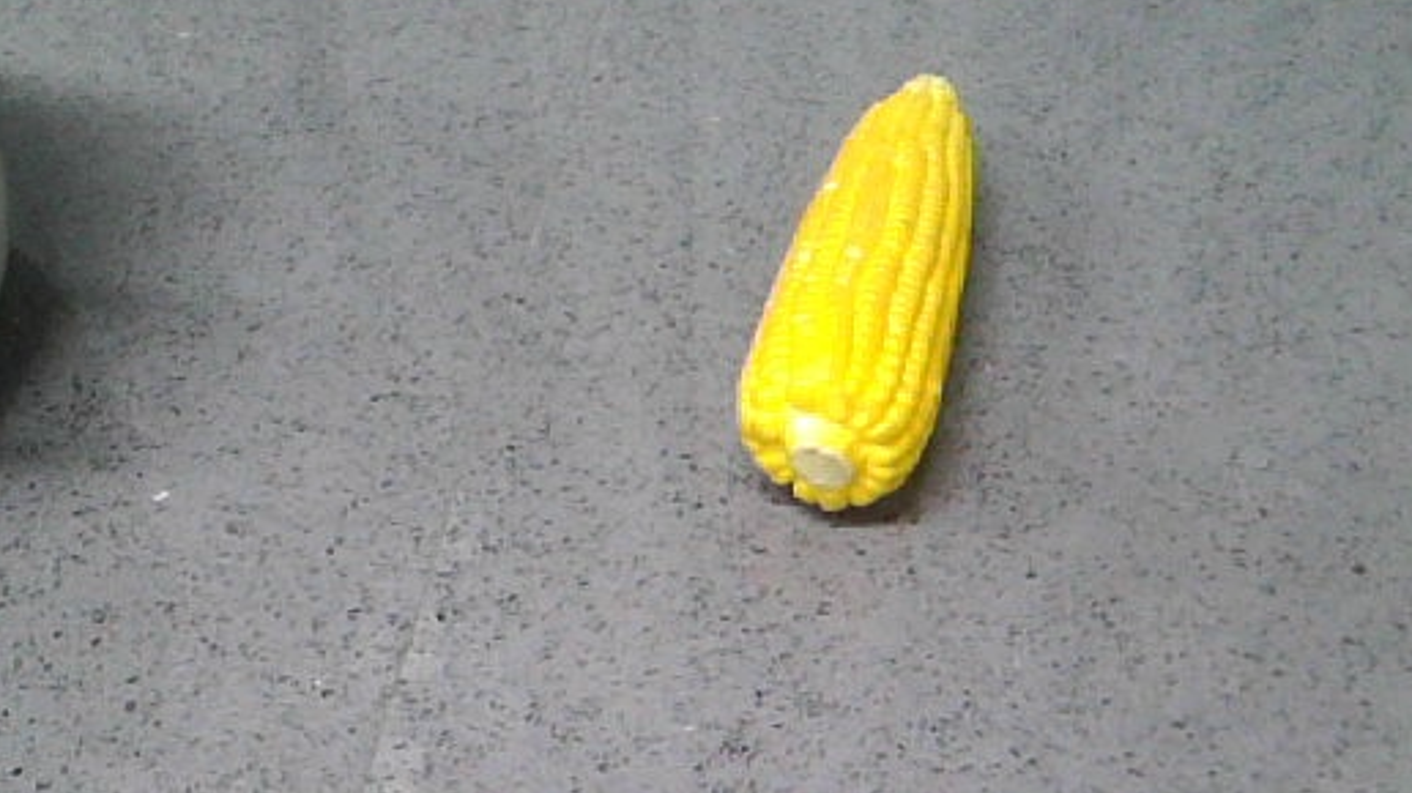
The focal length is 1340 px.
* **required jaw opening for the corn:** 4.9cm
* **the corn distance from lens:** 33.6cm
